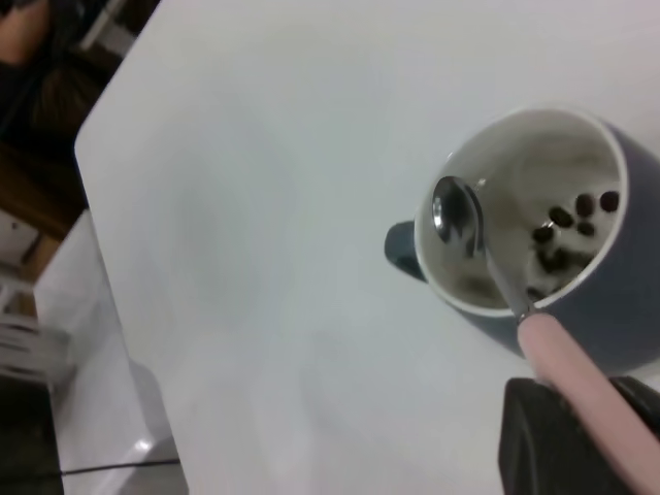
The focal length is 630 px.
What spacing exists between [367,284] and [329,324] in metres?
0.04

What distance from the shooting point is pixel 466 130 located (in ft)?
1.16

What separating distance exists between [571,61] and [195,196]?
1.086 ft

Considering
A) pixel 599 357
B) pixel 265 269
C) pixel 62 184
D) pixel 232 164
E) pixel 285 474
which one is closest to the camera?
pixel 599 357

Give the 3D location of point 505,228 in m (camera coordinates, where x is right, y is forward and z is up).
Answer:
(0.071, 0.247, 0.010)

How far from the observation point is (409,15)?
1.376 feet

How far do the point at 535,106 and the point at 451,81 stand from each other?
0.535 feet

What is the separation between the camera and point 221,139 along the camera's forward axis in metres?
0.55

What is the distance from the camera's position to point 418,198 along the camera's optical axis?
1.192 ft

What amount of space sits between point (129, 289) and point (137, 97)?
24.3 centimetres

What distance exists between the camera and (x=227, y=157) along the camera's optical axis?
1.734 feet

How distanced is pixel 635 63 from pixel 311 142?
0.22 m

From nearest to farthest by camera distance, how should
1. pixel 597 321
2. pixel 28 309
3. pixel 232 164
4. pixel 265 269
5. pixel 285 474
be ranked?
pixel 597 321 < pixel 285 474 < pixel 265 269 < pixel 232 164 < pixel 28 309

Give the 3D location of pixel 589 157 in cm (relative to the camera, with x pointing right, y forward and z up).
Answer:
(9.2, 21.9, 3.3)

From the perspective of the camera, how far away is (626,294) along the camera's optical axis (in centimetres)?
19.9

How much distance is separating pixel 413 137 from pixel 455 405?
163 millimetres

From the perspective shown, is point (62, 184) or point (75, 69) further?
point (62, 184)

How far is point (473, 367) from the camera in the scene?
306 mm

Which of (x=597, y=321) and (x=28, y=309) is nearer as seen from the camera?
(x=597, y=321)

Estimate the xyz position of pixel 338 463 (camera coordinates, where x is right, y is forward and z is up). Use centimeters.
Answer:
(0.8, 34.6, -11.6)

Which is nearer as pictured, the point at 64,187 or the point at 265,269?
the point at 265,269

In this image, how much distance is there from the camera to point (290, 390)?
39.0 centimetres

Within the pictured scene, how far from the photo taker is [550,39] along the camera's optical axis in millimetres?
334
